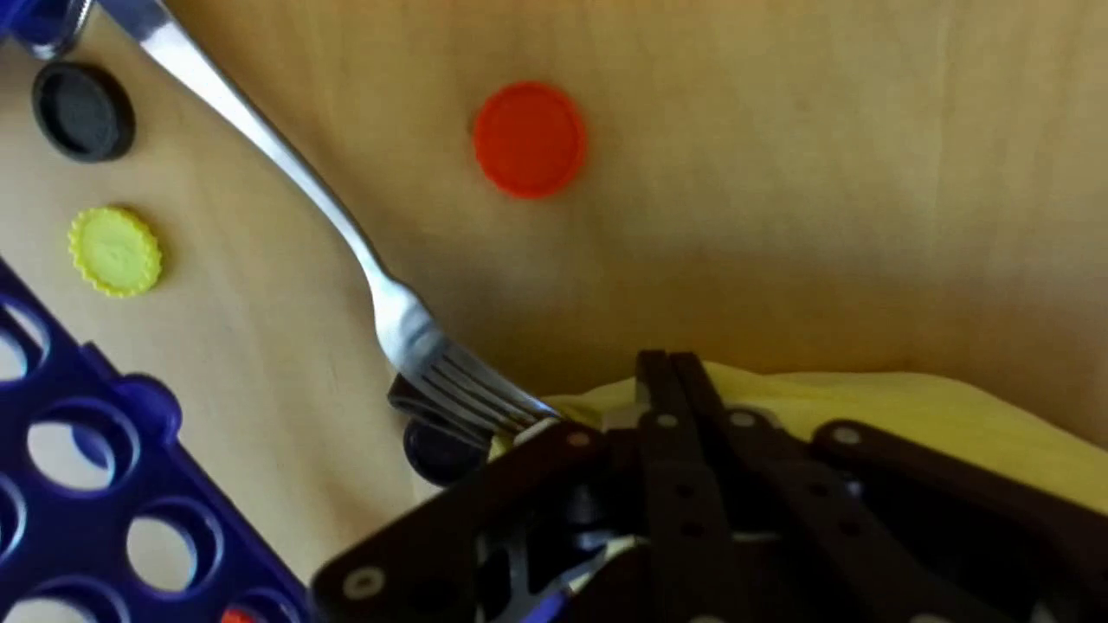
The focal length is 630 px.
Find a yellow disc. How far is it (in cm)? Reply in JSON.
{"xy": [113, 243], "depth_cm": 21.9}
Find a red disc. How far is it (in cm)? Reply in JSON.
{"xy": [529, 132], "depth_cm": 17.6}
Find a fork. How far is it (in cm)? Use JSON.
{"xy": [474, 394], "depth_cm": 19.5}
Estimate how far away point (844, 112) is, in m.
0.162
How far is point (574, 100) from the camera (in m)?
0.176
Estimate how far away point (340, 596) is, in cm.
8.2
